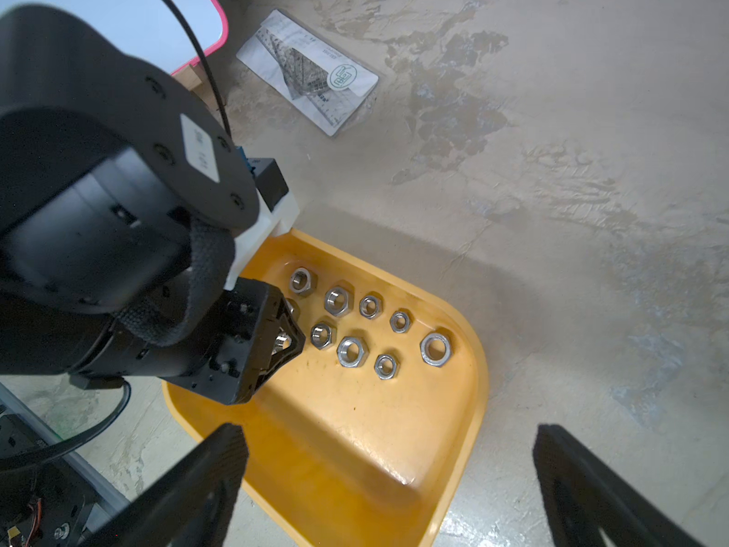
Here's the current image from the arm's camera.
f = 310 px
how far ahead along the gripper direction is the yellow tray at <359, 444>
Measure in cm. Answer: 10.8
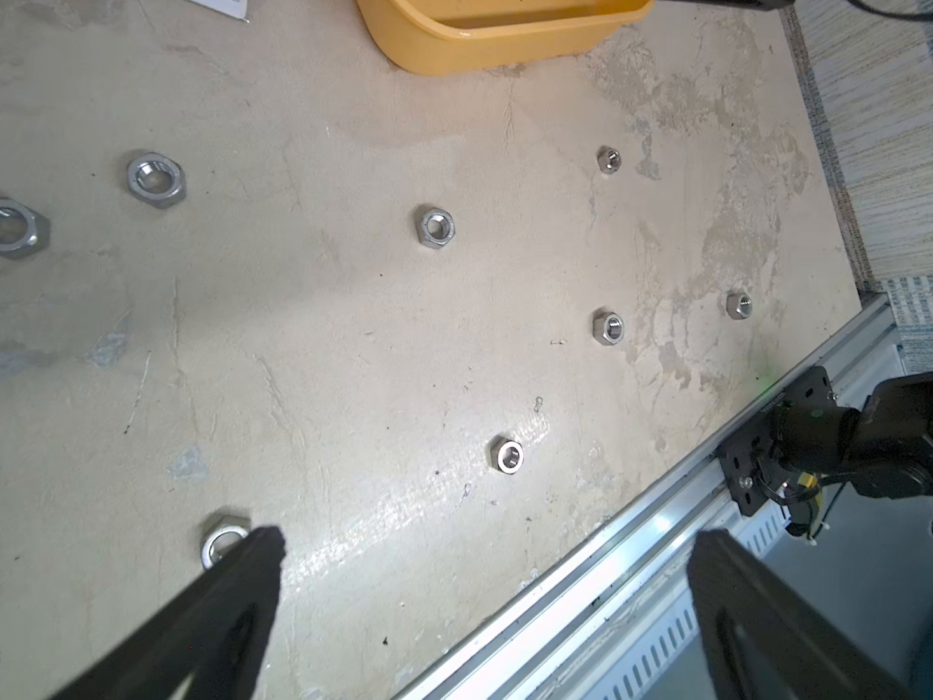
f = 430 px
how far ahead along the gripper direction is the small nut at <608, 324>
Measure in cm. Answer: 25.3
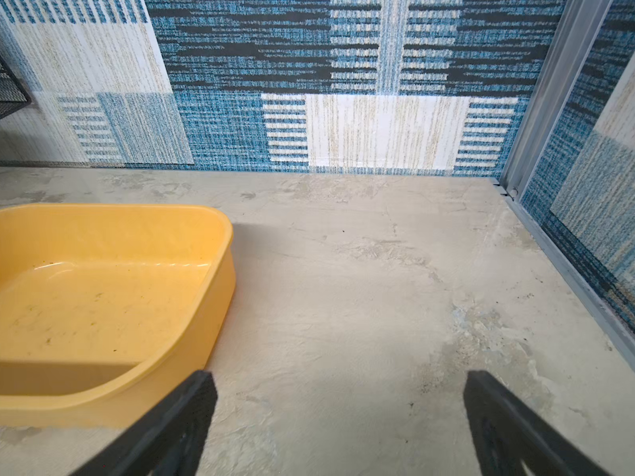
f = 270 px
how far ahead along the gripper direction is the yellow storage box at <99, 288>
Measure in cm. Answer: 14.8
